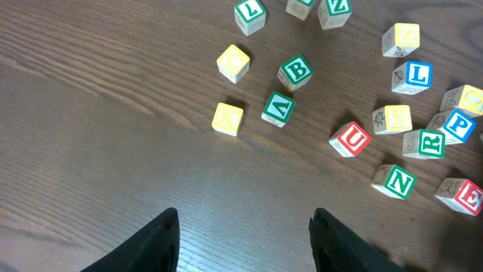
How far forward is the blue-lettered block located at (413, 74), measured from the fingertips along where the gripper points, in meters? 0.223 m
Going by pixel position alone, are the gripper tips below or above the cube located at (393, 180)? Below
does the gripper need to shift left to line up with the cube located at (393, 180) No
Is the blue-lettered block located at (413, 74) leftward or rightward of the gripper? Right
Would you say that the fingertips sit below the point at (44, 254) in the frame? No
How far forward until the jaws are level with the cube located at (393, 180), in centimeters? 15.4 cm
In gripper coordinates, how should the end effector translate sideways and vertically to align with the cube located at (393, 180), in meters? Right 0.169 m and down 0.094 m
